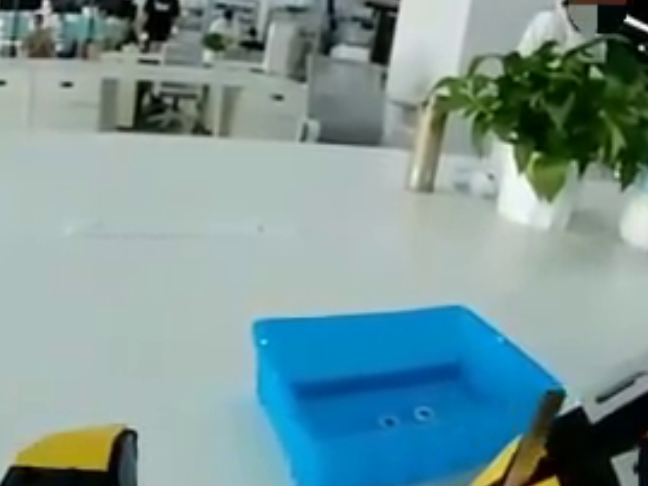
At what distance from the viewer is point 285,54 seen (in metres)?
3.123

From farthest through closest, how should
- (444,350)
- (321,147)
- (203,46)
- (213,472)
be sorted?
(203,46), (321,147), (444,350), (213,472)

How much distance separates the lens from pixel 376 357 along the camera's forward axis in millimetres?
362

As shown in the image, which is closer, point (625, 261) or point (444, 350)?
point (444, 350)

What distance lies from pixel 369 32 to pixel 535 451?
498.9 cm

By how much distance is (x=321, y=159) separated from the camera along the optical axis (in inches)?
41.18

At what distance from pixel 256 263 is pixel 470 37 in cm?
277.7

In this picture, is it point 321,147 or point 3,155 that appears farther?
point 321,147

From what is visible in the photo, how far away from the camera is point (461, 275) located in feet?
1.881

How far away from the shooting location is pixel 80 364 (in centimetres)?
33.3

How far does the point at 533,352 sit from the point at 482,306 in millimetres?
89

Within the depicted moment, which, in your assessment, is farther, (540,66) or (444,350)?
(540,66)

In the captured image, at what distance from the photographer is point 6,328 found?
347 mm

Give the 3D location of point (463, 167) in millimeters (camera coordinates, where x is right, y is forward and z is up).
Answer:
(335, 1180, 181)

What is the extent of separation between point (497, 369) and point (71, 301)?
35.1 centimetres

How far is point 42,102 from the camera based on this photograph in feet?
7.083

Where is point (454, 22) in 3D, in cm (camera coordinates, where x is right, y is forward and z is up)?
(79.3, 288.1, 137.3)

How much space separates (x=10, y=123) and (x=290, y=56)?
1788 mm

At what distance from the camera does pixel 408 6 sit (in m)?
3.356

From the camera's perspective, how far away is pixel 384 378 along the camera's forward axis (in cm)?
36.3

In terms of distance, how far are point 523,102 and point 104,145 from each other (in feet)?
2.534

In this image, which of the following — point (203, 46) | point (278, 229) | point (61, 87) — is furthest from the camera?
point (203, 46)

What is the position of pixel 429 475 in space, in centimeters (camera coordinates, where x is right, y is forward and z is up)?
(5.8, 27.2, -13.8)
